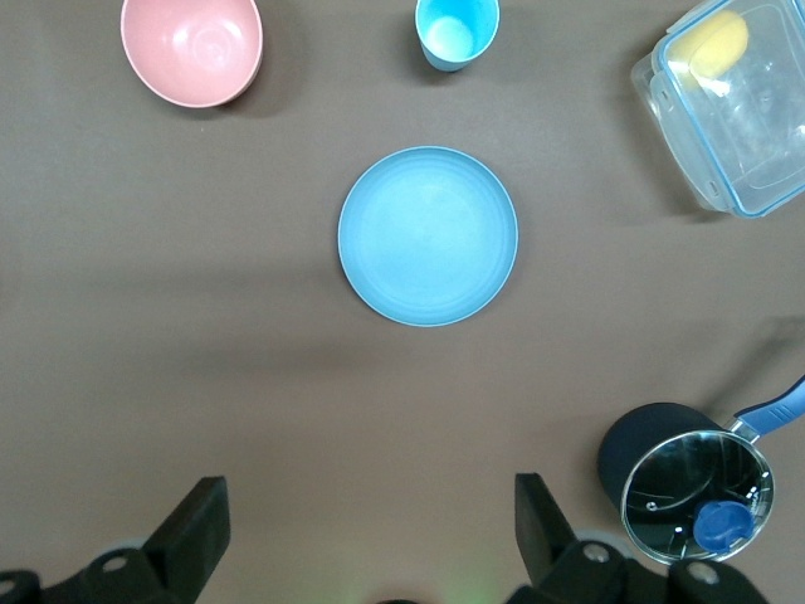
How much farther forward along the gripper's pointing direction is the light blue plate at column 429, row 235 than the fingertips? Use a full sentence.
The gripper's remaining advance to be level with the light blue plate at column 429, row 235 is 406 mm.
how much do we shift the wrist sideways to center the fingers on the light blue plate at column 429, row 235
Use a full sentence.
Taken left-right from the claw, the light blue plate at column 429, row 235 is located 42 mm to the right.
